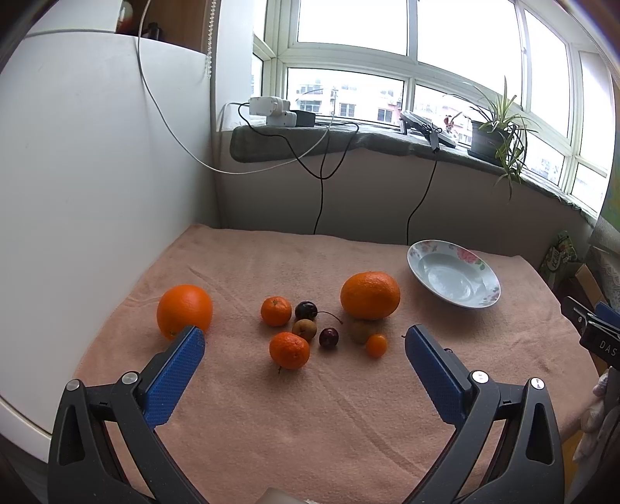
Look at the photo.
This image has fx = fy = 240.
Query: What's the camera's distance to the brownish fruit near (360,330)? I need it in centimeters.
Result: Estimated at 25.6 cm.
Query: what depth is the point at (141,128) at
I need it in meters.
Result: The point at (141,128) sits about 0.258 m away.
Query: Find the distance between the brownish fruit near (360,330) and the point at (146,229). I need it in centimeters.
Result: 35.5 cm or so.
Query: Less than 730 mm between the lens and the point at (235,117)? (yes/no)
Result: yes
